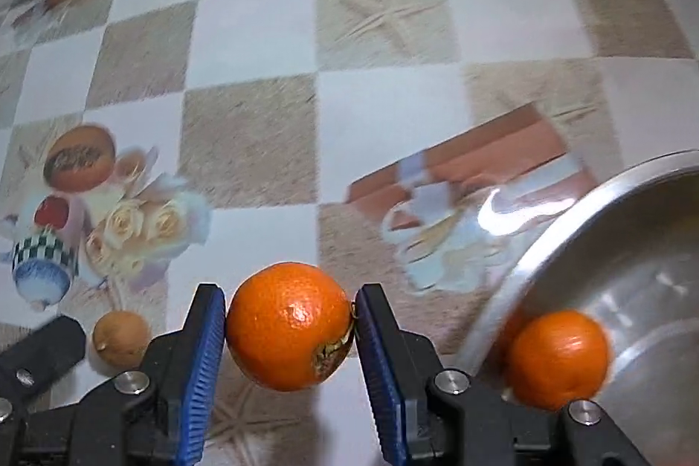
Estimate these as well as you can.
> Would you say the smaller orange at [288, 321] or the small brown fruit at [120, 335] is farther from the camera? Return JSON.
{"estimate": "small brown fruit"}
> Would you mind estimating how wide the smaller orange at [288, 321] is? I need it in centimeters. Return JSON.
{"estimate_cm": 3.4}
